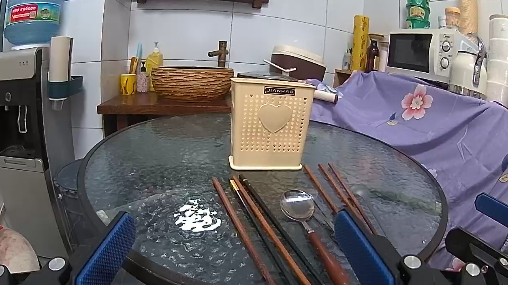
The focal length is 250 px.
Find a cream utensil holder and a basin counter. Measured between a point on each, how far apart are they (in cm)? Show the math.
Cream utensil holder: at (270, 127), depth ≈ 41.7 cm
Basin counter: at (195, 106), depth ≈ 97.1 cm
Difference across the image ≈ 24.4 cm
Depth difference = 97.1 − 41.7 = 55.4 cm
Straight-line distance = √(difference across the image² + depth difference²) = √(24.4² + 55.4²) = 60.5 cm
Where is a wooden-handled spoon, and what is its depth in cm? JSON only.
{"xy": [303, 212], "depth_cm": 29.9}
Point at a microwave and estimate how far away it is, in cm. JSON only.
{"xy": [423, 52], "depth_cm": 84.2}
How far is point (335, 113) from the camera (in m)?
0.97
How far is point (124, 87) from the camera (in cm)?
115.8
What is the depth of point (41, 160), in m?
0.72
